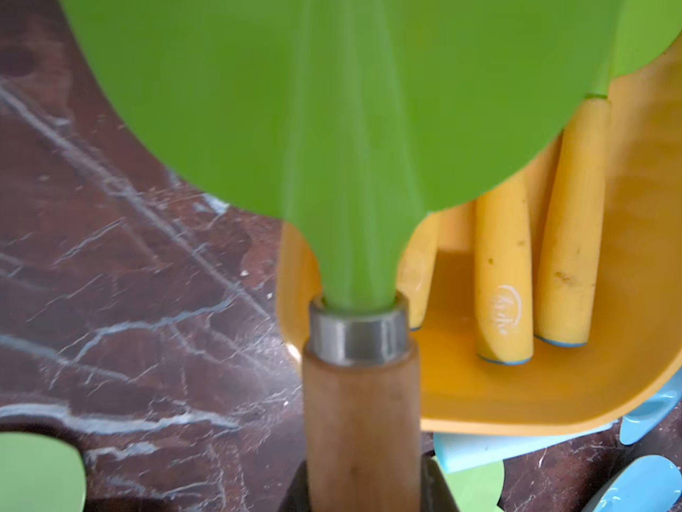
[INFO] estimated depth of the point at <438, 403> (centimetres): 13.4
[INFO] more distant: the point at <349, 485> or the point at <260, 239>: point at <260, 239>
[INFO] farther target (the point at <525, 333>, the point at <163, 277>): point at <163, 277>
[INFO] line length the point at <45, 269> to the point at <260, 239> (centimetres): 9.1
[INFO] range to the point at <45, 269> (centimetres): 16.4
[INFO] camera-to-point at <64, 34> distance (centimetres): 14.0
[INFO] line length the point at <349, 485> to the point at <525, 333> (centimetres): 11.2
